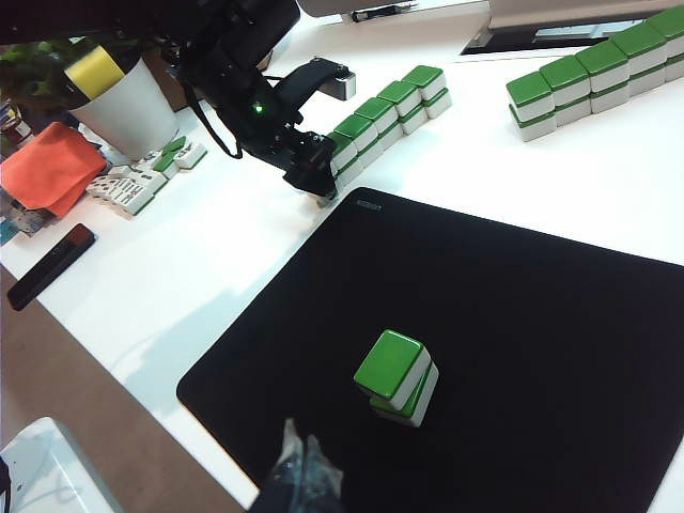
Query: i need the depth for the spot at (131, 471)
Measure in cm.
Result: around 128.7 cm
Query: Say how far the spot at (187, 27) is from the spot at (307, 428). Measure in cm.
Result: around 32.8 cm
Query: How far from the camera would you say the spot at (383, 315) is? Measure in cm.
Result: around 40.9 cm
